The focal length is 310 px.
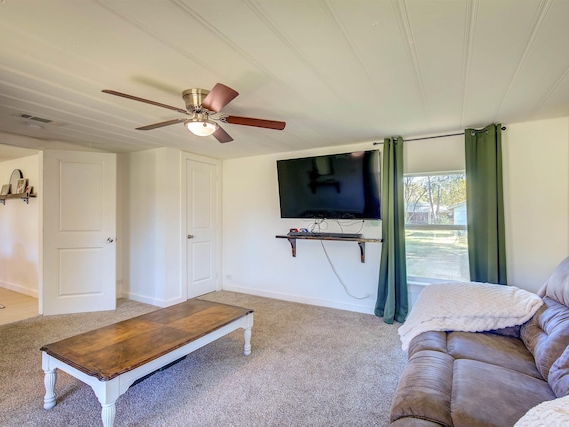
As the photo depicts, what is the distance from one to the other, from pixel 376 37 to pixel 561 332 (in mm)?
1766

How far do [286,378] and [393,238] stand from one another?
74.3 inches

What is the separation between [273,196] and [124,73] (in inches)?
107

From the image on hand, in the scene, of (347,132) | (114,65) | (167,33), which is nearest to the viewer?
(167,33)

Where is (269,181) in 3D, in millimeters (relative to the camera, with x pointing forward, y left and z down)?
(4476, 214, -469)

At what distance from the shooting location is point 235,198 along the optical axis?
4.80m

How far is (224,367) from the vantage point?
2462mm

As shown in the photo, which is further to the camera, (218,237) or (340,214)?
(218,237)

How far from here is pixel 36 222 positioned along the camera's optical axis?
4540mm

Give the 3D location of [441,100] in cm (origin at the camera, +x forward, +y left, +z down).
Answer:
(238, -124, -89)

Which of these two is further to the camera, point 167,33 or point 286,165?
point 286,165

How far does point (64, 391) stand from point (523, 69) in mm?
3684

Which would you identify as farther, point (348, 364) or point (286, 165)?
point (286, 165)

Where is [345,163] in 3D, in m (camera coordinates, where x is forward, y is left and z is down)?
(3.59, -0.72, -0.59)

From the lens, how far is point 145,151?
167 inches

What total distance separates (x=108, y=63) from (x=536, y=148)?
3.64 m

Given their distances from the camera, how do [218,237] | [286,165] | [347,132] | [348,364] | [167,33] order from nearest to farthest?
[167,33]
[348,364]
[347,132]
[286,165]
[218,237]

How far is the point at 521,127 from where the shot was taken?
9.69 ft

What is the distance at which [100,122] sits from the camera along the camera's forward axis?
9.66 feet

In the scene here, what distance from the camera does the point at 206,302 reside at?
292cm

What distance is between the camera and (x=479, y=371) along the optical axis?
142 cm

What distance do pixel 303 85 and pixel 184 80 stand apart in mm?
793

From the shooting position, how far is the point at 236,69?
1.88m
